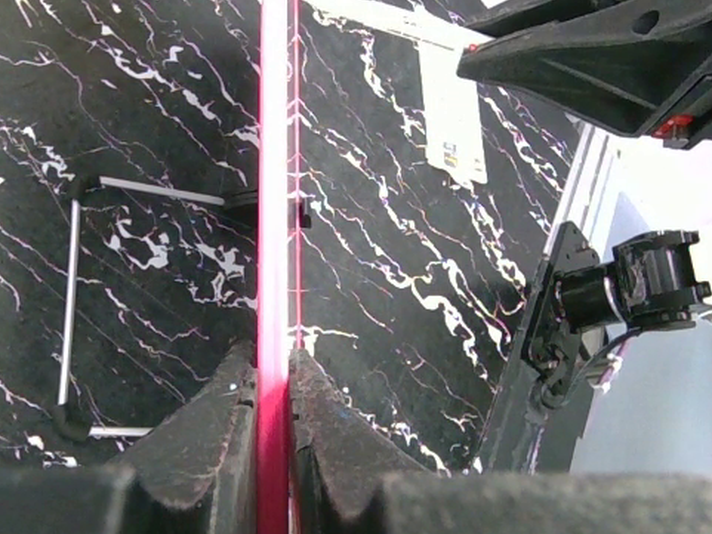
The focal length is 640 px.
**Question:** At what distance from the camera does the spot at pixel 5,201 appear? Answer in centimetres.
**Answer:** Approx. 34 centimeters

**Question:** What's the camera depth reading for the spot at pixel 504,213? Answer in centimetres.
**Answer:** Approx. 67 centimeters

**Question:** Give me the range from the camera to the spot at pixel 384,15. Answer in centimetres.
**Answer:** Approx. 27 centimeters

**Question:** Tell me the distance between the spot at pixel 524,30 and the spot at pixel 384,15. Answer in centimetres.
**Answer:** Approx. 6 centimeters

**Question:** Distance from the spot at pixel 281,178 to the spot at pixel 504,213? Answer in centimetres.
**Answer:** Approx. 57 centimeters

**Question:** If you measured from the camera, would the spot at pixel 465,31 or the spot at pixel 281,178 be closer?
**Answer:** The spot at pixel 281,178

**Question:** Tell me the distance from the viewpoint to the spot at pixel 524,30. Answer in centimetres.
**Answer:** Approx. 26 centimeters

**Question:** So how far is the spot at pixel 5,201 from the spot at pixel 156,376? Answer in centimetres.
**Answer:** Approx. 13 centimeters

